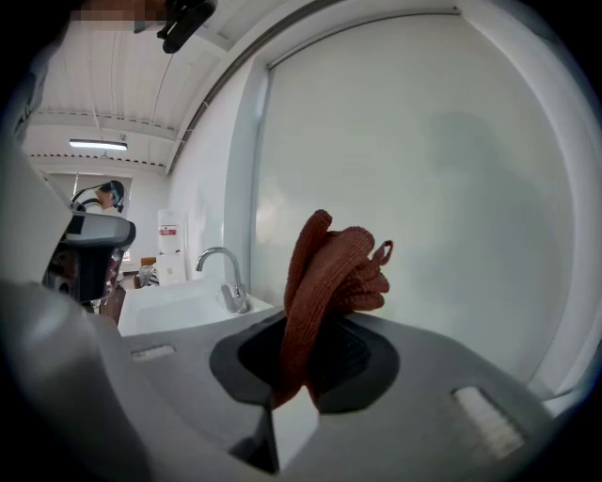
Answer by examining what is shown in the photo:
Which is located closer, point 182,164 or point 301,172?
point 301,172

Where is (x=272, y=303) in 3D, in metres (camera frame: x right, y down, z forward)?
(-0.161, 0.348, 0.700)

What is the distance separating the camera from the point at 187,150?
5.304 ft

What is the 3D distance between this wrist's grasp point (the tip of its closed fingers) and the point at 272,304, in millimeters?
683

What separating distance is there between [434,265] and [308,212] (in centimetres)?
47.7

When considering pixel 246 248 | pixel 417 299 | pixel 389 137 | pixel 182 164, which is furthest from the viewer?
pixel 182 164

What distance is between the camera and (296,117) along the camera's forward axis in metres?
0.616

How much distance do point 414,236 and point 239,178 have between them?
0.875m

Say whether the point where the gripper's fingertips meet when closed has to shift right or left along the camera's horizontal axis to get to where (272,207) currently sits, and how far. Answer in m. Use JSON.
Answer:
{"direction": "left", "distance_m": 0.147}

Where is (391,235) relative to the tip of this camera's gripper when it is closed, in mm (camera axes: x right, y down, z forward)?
(286, -59, 295)

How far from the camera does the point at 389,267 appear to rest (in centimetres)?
40.2

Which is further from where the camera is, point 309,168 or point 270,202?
point 270,202

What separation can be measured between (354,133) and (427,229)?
433 millimetres

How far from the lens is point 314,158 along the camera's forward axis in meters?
0.559

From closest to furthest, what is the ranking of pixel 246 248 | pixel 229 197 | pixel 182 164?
1. pixel 229 197
2. pixel 246 248
3. pixel 182 164

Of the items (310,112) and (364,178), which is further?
(310,112)

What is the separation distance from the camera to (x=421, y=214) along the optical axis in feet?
1.144

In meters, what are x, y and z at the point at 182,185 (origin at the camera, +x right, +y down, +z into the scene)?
(-1.696, -0.728, 1.569)

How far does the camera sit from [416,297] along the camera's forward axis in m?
0.351

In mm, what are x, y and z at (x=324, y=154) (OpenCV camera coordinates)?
(88, -342, 534)

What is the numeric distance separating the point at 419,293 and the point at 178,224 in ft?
6.296

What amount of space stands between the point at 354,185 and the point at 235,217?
631 mm

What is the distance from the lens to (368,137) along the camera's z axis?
16.90 inches

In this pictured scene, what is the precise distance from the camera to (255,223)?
780 mm

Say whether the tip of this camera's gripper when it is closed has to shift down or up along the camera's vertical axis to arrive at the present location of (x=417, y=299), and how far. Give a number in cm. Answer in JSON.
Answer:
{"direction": "down", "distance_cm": 14.0}

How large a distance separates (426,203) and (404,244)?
0.462 feet

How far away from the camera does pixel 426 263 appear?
1.116 feet
